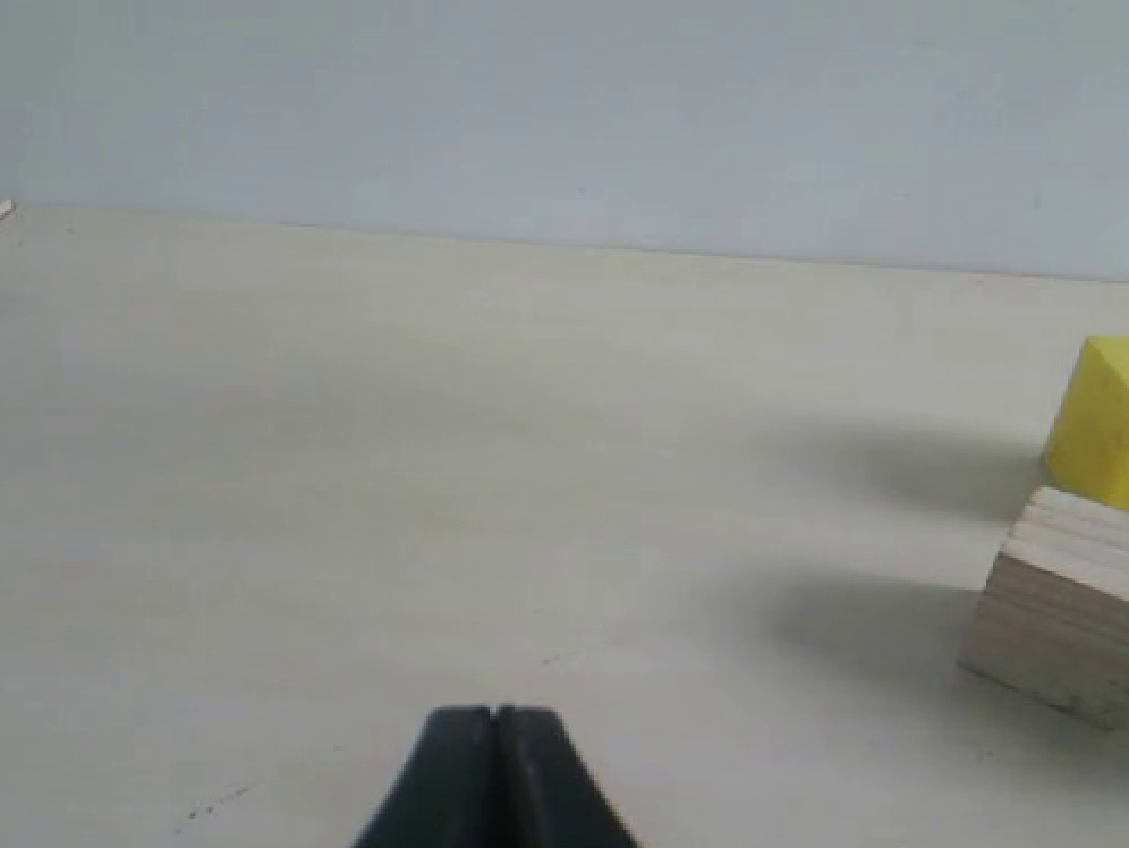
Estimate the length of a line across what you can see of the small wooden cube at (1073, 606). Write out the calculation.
Real size ≈ 6.6 cm
Opposite edges: (1036, 696), (1114, 511)
Size in pixels = √((1114 - 1036)² + (696 - 511)²) = 201 px
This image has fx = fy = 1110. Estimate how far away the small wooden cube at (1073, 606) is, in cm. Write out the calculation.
Distance = focal length × real size / size in pixels = 1110 × 6.6 / 201 = 36.4 cm
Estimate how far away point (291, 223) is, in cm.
67.9
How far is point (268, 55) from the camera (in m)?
0.621
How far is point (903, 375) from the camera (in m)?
0.547
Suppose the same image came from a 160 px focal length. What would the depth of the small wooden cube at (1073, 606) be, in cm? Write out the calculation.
Distance = focal length × real size / size in pixels = 160 × 6.6 / 201 = 5.3 cm
